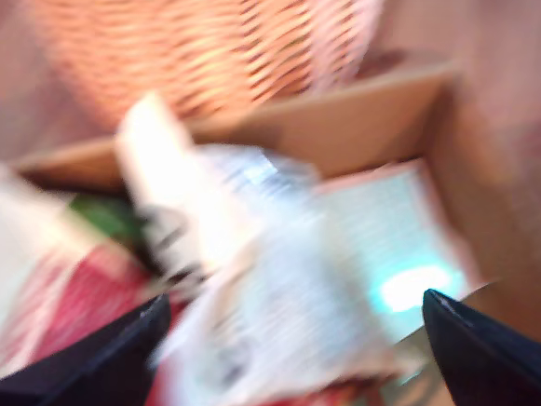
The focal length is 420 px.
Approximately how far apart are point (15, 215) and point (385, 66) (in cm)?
22.4

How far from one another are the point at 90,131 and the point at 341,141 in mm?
158

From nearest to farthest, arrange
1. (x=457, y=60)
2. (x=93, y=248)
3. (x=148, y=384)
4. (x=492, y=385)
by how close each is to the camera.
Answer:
(x=492, y=385) → (x=148, y=384) → (x=93, y=248) → (x=457, y=60)

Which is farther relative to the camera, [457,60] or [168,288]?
[457,60]

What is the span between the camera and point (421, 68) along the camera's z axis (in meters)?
0.269

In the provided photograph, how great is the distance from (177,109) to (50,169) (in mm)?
58

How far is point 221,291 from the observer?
0.128 meters

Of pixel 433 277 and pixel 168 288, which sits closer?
pixel 168 288

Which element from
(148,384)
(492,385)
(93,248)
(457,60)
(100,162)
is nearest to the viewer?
(492,385)

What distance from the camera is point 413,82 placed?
18.3 cm

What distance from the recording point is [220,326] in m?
0.123

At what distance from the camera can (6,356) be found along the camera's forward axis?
0.123 m

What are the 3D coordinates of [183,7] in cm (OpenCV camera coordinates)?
(-3.1, -6.9, 15.3)

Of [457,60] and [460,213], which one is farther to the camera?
[457,60]

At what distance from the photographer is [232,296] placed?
0.129m

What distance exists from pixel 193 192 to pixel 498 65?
22.3 centimetres

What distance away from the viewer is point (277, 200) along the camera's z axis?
15.6cm

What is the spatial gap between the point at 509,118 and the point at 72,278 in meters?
0.243

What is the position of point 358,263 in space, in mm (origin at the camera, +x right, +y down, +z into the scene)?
(45, 31, 212)

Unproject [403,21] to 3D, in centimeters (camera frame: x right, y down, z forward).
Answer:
(9.1, -12.3, 29.0)

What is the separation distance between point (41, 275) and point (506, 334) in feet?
0.448

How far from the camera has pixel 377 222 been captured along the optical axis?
22.2 centimetres

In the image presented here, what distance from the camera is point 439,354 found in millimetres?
118
